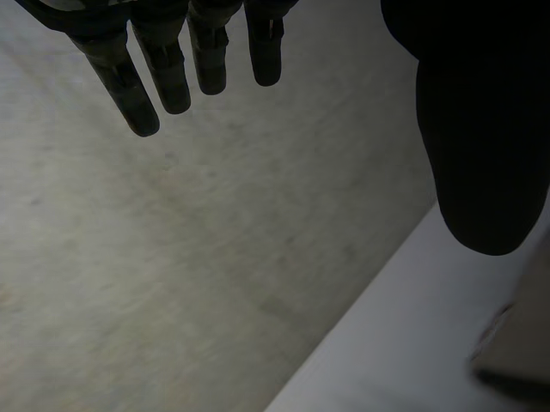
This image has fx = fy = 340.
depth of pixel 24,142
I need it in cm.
53.1 cm.
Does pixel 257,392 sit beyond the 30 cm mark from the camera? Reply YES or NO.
YES.
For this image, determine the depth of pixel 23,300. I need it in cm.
48.5 cm.
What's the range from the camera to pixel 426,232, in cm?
64.5 cm.
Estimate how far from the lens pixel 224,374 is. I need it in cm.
54.1 cm.
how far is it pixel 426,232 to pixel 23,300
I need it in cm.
67.9 cm.
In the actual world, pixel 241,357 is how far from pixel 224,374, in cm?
3.5 cm.
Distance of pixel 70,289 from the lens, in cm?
50.5 cm.
